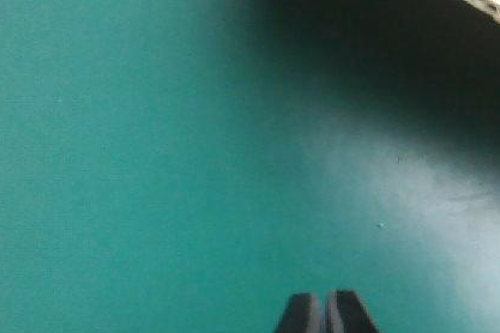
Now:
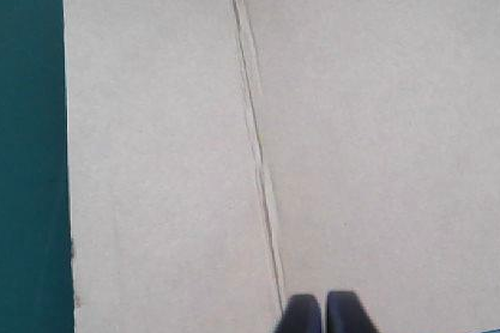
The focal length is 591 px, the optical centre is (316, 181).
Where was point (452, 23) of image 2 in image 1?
out of view
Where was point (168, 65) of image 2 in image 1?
out of view
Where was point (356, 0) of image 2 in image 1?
out of view
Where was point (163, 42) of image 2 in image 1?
out of view
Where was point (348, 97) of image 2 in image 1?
out of view
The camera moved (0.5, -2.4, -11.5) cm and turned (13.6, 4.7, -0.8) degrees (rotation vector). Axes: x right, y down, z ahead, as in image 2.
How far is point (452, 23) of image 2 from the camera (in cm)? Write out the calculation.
In image 1: out of view, so can't triangulate
Depth by eye ≈ 34.0 cm
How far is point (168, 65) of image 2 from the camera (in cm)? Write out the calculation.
In image 1: out of view, so can't triangulate
Depth by eye ≈ 33.8 cm
